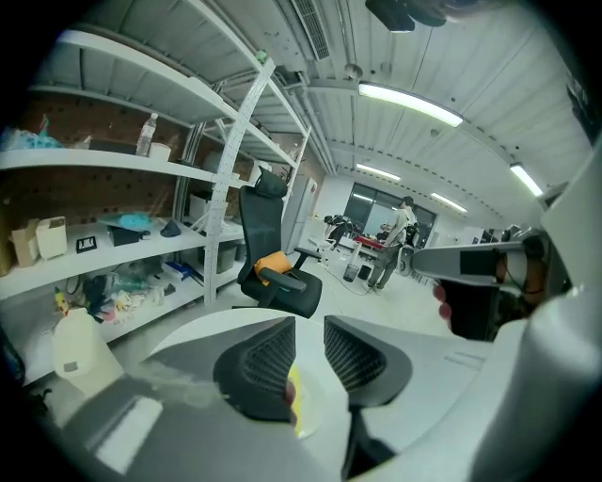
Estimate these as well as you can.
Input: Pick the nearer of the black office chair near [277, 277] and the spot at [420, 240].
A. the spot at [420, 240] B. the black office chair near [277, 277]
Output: B
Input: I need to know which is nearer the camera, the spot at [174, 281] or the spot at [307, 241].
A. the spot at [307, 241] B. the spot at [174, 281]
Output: B
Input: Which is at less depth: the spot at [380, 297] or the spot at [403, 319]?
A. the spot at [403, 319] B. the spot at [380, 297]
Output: A
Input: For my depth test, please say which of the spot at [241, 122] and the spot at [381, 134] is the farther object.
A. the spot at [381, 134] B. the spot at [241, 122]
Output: A
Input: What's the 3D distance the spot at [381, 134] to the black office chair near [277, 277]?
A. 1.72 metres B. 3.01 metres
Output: B
